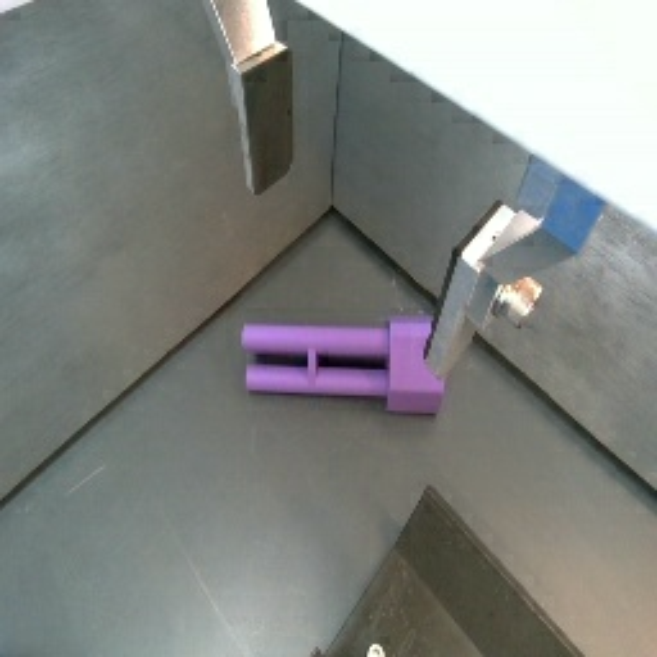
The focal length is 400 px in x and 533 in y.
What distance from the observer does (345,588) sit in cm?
25.8

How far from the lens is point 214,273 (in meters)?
0.348

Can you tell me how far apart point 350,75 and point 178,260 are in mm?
217

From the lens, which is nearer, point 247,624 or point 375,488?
point 247,624

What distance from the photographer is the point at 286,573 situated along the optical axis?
10.35 inches

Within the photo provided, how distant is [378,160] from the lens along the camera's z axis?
15.00 inches

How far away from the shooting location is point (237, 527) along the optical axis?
10.88 inches

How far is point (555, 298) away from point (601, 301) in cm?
3.0

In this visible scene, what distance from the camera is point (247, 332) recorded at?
0.303m

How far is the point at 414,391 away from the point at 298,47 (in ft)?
0.866

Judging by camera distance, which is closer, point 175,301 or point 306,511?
point 306,511

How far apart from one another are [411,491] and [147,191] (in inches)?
10.44

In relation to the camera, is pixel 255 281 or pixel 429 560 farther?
pixel 255 281

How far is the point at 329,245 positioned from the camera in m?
0.396

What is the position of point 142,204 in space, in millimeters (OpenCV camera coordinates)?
(-140, -75, 315)

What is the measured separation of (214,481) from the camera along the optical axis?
29.1 cm

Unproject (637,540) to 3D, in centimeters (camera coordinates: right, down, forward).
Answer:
(21.5, 10.6, 27.0)

